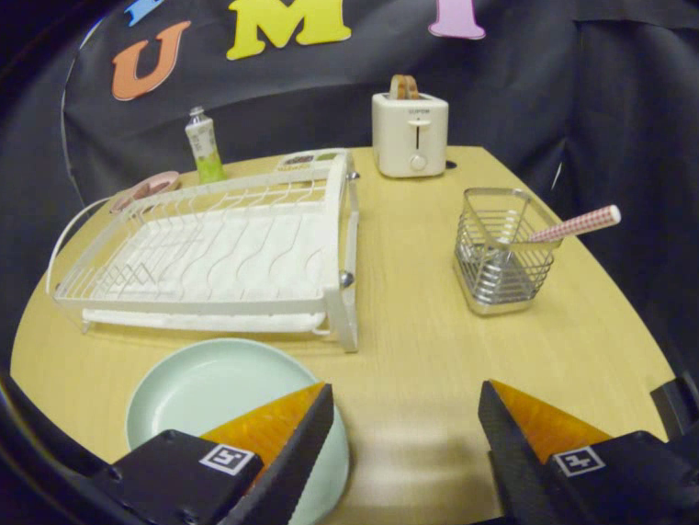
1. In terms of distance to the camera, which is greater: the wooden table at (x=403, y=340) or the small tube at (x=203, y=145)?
small tube
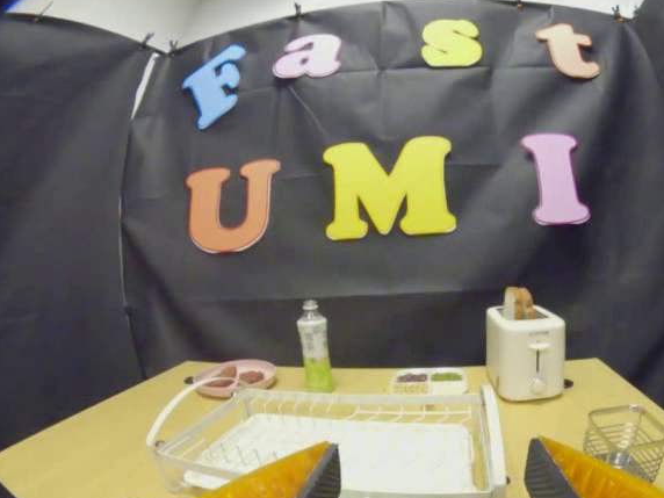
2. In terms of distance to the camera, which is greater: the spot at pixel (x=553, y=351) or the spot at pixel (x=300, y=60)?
spot at pixel (x=300, y=60)
